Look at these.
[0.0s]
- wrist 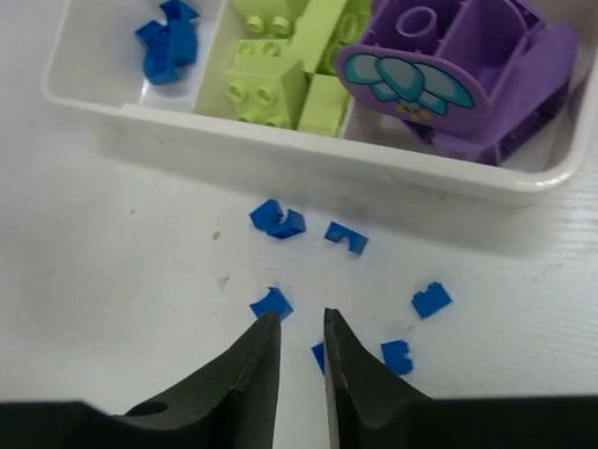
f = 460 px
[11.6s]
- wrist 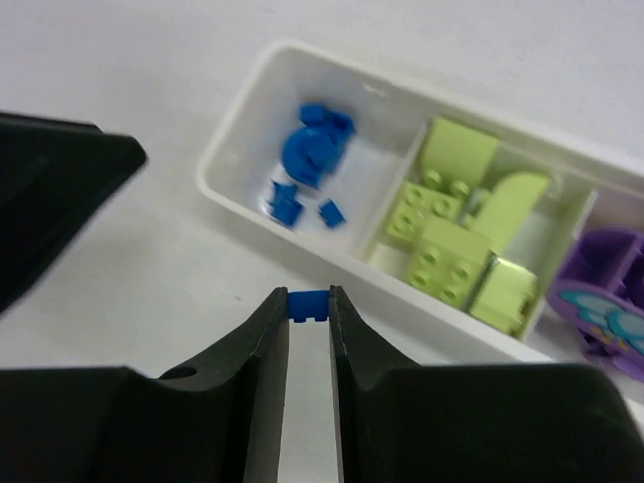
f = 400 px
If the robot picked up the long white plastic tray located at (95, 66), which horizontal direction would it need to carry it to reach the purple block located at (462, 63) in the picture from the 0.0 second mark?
right

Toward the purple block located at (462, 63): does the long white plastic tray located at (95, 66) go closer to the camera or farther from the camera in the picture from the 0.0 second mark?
closer

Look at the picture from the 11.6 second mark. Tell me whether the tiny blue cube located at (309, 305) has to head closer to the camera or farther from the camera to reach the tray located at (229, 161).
farther

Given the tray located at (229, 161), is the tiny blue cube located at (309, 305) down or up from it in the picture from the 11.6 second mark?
down

